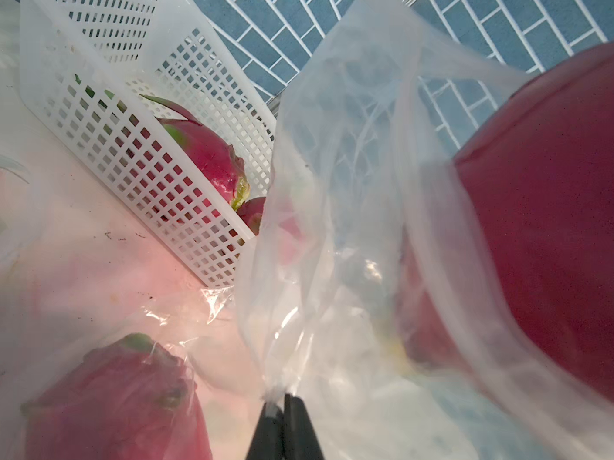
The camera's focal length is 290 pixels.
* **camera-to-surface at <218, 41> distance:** 38 centimeters.
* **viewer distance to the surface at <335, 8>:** 56 centimeters.
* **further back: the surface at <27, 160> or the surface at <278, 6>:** The surface at <278, 6>.
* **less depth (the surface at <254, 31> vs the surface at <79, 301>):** The surface at <79, 301>.
